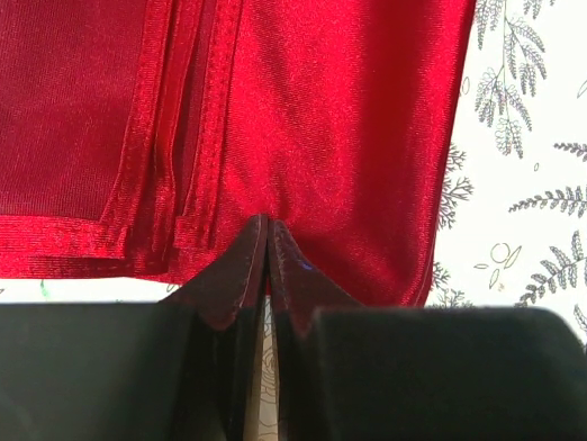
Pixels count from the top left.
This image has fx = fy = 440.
In camera coordinates, the napkin near x=348, y=70 has a depth of 14.5 cm.
For alignment with the napkin near x=348, y=70, the direction of travel is right.
